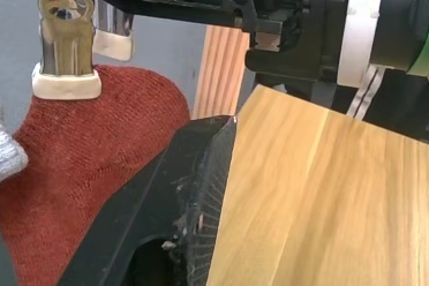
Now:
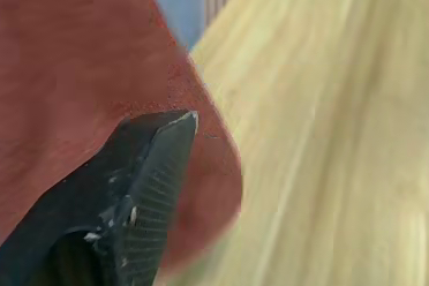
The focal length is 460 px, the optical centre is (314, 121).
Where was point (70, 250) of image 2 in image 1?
on the gripper
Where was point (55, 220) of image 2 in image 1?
on the gripper
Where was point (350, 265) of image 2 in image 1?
out of view
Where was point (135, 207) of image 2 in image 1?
on the gripper
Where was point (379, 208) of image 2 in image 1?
out of view
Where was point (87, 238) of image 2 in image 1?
on the gripper
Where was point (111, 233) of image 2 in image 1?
on the gripper
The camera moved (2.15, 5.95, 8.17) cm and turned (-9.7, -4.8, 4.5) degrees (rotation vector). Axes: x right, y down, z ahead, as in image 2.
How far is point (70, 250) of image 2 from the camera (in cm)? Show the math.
In image 1: it moves with the camera, so can't triangulate
Depth by eye ≈ 6.0 cm
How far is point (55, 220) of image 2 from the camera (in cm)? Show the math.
In image 1: it moves with the camera, so can't triangulate
Depth by eye ≈ 6.1 cm
